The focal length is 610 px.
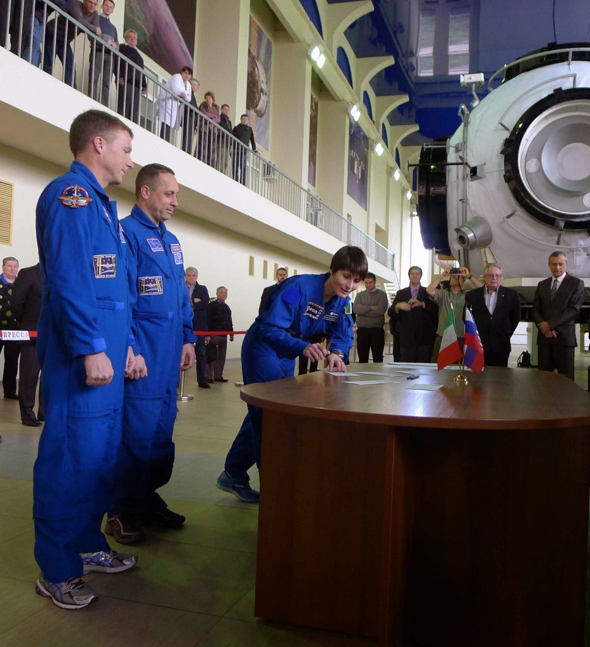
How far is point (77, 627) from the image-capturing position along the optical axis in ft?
6.66

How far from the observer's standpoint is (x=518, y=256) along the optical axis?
5.42 m

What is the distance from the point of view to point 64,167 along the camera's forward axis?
989 centimetres

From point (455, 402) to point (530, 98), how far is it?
3891 mm

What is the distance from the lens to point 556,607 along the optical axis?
1967mm

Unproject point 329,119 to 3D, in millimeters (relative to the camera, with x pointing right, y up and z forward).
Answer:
(1296, 7691, 22938)

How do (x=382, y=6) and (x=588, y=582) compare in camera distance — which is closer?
(x=588, y=582)

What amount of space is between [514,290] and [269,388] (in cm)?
409

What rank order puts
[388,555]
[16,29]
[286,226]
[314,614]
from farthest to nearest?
[286,226]
[16,29]
[314,614]
[388,555]

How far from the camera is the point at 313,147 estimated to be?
22.4m

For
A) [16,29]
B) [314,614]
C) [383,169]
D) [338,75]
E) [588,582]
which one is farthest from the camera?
[383,169]

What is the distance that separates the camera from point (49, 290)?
2.15 meters

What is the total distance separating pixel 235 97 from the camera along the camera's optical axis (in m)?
14.9

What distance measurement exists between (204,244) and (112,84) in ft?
17.5

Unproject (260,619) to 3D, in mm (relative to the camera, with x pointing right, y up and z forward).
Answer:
(-121, -1037, 2135)

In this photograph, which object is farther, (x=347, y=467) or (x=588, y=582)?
(x=588, y=582)

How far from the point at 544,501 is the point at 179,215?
12246 mm

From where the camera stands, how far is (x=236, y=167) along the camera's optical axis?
13.5 metres

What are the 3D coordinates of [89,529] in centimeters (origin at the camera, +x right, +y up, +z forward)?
(-79, -79, 233)

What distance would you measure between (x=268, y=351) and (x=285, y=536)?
1.12 meters

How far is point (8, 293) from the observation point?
20.2 feet

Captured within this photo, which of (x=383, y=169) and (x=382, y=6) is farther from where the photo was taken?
(x=383, y=169)

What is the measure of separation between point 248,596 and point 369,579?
0.54 meters
